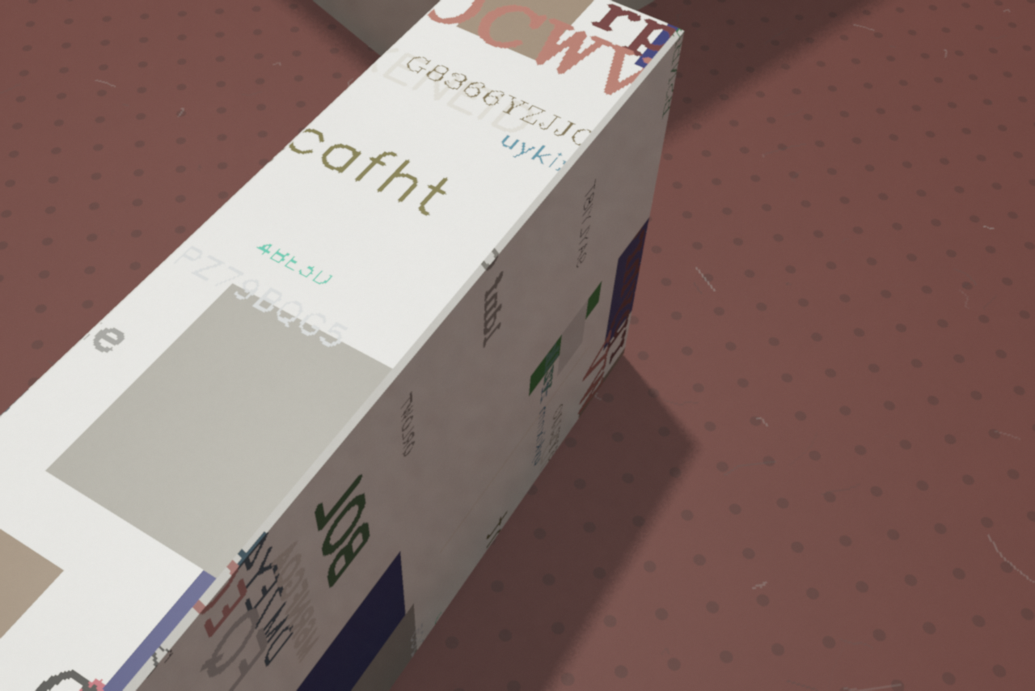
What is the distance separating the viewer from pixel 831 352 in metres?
0.274

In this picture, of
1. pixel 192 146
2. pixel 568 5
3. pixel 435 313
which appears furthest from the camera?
pixel 192 146

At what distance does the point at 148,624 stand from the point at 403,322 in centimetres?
5.0

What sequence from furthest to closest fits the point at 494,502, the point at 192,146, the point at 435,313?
1. the point at 192,146
2. the point at 494,502
3. the point at 435,313

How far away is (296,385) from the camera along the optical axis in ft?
0.498

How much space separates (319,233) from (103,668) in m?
0.066

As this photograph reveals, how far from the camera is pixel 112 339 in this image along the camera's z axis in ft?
0.508

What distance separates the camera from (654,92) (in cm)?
19.9

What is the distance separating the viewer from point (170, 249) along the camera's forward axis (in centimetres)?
28.4

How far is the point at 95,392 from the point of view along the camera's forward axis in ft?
0.492

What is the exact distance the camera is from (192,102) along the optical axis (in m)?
0.315

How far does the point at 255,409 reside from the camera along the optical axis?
0.149m

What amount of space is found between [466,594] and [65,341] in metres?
0.108

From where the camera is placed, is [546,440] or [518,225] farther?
[546,440]

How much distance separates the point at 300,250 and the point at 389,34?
16.9 centimetres

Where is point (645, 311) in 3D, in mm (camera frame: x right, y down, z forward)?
(30, -8, 279)

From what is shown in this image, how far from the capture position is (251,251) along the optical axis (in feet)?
0.541

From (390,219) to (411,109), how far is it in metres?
0.023

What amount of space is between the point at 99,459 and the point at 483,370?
0.062 m

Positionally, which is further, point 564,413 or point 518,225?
point 564,413

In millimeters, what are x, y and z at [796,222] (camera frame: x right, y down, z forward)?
(69, -30, 297)

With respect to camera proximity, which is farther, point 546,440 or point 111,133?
point 111,133

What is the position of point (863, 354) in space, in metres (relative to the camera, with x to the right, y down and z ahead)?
(0.079, 0.002, 0.274)
